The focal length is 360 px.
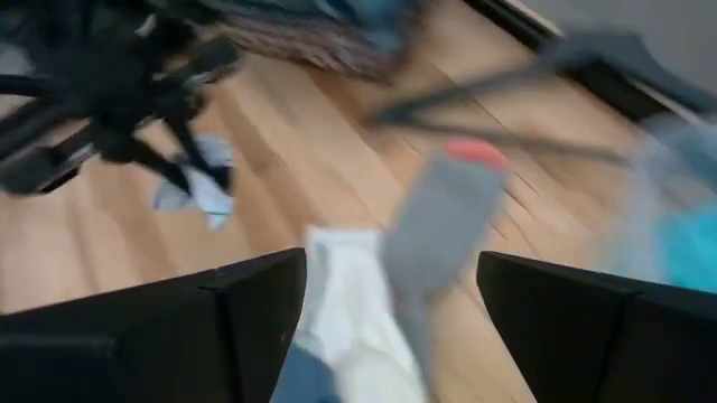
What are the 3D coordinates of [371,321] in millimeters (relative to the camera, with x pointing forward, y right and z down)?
(318, 9, 104)

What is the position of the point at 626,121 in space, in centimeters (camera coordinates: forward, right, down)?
(36.7, 27.1, -8.4)

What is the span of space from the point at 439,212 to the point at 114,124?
28.5cm

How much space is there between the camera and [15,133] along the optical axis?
0.529m

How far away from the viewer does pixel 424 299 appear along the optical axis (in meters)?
0.334

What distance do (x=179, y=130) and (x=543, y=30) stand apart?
400mm

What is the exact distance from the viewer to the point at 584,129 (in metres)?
0.374

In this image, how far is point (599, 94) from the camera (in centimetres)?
37.9

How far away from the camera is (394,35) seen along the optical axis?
1.211 ft

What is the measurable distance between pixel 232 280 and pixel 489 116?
0.394 m

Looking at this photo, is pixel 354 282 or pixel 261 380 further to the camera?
pixel 354 282

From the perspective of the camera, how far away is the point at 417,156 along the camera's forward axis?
405mm

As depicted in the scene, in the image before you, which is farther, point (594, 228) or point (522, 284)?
point (594, 228)

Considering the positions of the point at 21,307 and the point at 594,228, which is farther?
the point at 21,307

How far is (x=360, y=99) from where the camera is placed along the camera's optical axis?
45.2 cm

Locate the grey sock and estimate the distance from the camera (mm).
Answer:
(443, 224), 362 mm

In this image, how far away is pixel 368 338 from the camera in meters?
0.315

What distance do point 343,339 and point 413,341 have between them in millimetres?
64
